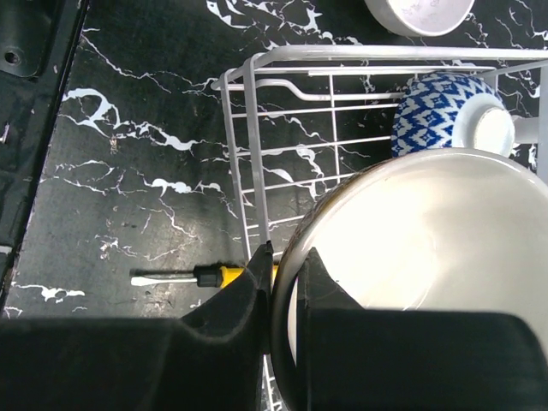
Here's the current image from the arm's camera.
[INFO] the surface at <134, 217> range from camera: 0.29 m
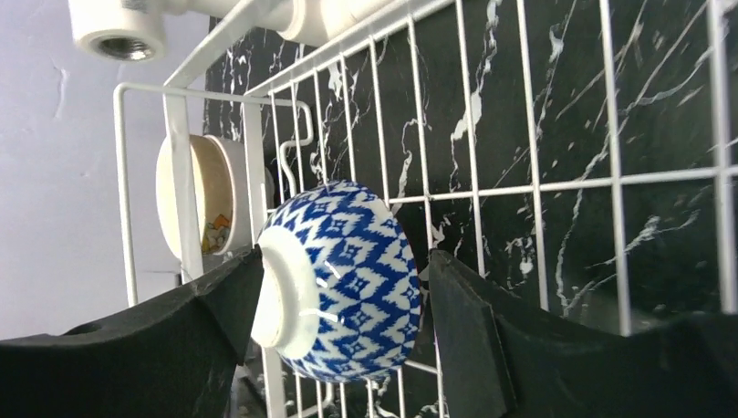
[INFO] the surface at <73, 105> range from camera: 0.43 m
